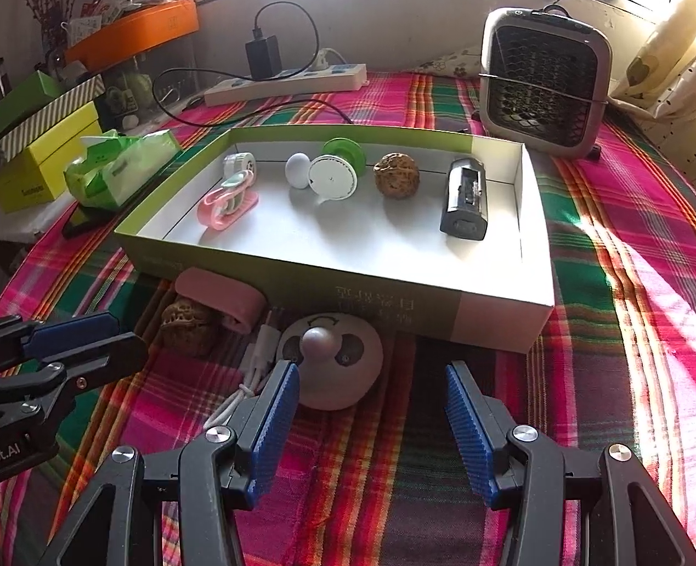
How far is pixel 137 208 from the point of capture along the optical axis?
18.9cm

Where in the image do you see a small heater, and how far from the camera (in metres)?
(545, 80), 0.209 metres

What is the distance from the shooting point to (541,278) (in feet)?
0.400

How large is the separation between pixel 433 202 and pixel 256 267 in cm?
12.4

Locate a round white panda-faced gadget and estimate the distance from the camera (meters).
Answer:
(337,365), 0.126 meters

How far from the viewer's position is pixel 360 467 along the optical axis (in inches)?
4.50

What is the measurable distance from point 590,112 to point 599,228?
0.108 m

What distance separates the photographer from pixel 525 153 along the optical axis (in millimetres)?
189

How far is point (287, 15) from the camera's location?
471mm

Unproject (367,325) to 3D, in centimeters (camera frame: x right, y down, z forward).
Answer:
(0.8, 1.7, 13.7)

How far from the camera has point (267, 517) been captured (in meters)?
0.103

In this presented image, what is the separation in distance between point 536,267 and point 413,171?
10.4 centimetres

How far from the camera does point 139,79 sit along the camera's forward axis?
17.15 inches

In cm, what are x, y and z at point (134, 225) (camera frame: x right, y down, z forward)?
(-14.2, -3.7, 18.9)

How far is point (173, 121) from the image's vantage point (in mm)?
452

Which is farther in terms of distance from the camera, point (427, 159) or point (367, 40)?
point (367, 40)

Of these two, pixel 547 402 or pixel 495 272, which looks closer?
pixel 547 402

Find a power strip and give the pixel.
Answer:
(284, 86)

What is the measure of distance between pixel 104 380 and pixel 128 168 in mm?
213

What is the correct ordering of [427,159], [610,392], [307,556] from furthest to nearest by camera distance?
[427,159] > [610,392] > [307,556]
